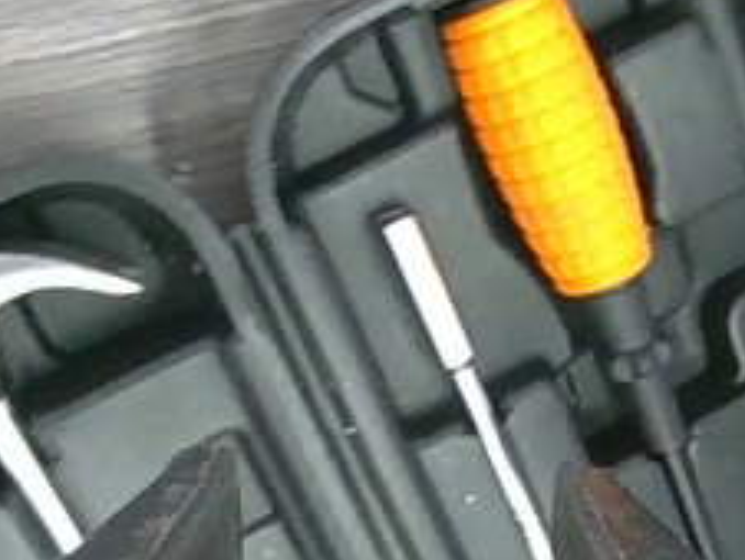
Query: Does the ribbed orange tool handle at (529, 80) measure narrower than 5.3 cm? Answer yes or no.
Result: yes
Query: With the wrist camera held in place, toward which side should the ribbed orange tool handle be moved to centre it horizontally in the image?
Result: left
